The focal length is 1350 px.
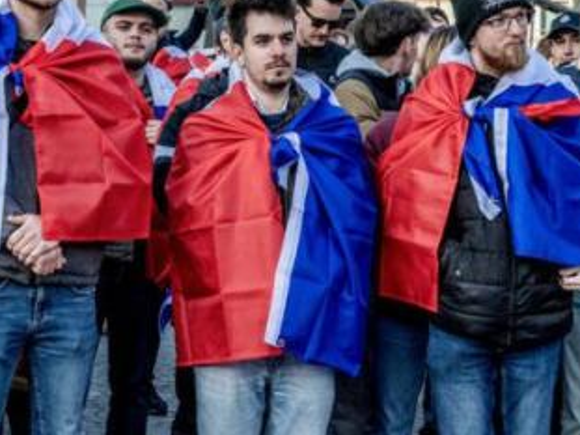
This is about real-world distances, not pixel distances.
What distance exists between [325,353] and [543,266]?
87cm

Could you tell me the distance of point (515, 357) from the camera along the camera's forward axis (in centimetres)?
503

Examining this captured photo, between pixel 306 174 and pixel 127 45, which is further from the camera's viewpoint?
pixel 127 45

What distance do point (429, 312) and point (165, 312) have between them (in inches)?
48.4

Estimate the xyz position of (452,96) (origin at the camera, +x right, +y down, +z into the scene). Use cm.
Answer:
(60, -45, 508)

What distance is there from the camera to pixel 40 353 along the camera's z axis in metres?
4.77

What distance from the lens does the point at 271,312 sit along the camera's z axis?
4.76m

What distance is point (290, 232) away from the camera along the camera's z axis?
4.86 meters

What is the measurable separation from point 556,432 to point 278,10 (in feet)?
9.34

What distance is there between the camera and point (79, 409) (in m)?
4.84

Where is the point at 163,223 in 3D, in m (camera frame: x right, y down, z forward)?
(-0.48, 0.02, 5.14)

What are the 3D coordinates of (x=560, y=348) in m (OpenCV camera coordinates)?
(1.00, 0.49, 5.15)

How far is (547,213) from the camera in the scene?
195 inches

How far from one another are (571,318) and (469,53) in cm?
107

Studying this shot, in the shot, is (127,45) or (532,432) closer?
(532,432)

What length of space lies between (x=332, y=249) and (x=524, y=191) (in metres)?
0.71

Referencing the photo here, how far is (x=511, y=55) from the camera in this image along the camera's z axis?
511cm

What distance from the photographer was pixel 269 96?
509 centimetres

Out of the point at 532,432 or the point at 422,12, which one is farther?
the point at 422,12

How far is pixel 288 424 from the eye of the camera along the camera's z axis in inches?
194

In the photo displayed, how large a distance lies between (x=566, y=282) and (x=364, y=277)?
0.72 meters
